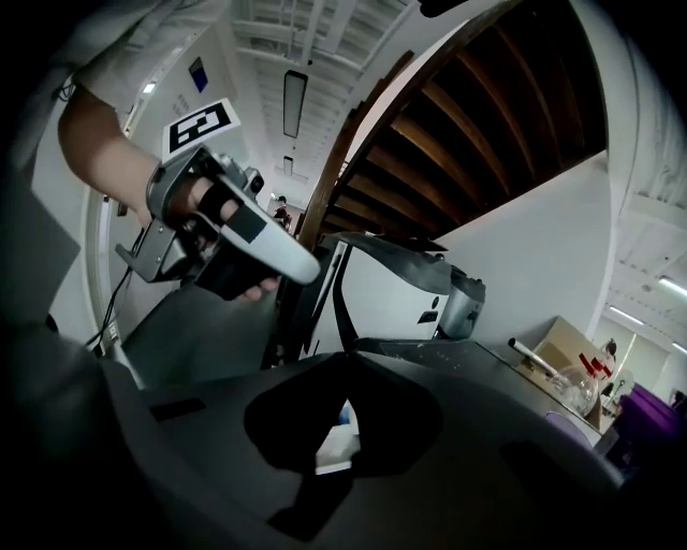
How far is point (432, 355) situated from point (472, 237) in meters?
1.547

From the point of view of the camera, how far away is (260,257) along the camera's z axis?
10.5 cm

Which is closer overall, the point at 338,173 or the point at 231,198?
the point at 231,198

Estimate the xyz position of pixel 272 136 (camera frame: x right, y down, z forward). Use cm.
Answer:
(-145.2, -263.3, 243.1)

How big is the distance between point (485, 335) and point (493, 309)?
22.7 centimetres

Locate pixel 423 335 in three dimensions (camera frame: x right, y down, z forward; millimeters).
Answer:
(317, 260, 618)

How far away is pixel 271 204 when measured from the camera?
3845 mm

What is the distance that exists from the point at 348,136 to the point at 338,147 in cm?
14.2

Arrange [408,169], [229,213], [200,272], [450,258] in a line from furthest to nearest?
1. [450,258]
2. [408,169]
3. [200,272]
4. [229,213]

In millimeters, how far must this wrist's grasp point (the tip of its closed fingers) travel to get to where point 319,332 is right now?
636

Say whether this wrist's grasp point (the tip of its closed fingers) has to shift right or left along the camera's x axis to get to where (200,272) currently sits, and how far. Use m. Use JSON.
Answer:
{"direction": "left", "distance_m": 0.135}

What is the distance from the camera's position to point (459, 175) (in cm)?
100.1

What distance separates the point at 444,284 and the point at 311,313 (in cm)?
61.2

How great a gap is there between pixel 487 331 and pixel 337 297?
1.354 m

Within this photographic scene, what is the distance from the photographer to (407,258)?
1.725ft

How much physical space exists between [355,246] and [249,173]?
50.1cm

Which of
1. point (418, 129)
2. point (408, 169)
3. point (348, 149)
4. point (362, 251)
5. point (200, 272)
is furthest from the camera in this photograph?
point (348, 149)

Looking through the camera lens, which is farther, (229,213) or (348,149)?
(348,149)

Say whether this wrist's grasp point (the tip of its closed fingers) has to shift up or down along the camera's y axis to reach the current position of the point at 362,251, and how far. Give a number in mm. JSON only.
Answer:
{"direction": "up", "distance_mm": 131}

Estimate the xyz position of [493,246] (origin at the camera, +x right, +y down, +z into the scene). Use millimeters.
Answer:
(1302, -239, 1156)

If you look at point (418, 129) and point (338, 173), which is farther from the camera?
point (338, 173)

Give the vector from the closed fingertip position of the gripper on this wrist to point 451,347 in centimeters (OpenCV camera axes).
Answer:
(29.8, 15.5, 28.0)

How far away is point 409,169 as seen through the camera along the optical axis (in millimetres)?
1094

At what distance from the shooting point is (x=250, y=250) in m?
0.101

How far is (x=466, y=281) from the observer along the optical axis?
3.084 feet

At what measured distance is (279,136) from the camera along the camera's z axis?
2.412 m

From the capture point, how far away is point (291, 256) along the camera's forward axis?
11.3cm
